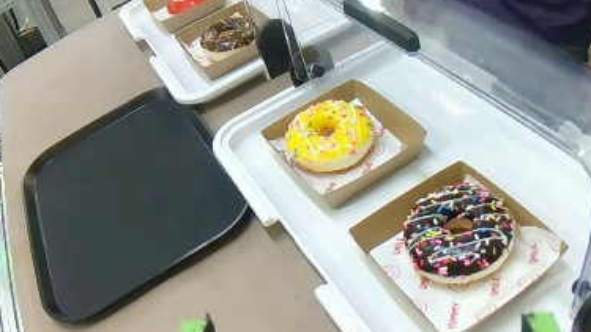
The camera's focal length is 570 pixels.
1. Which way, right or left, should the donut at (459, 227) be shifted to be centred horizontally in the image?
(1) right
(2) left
(2)
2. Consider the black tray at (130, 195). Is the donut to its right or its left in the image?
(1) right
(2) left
(1)
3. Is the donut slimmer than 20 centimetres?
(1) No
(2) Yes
(2)
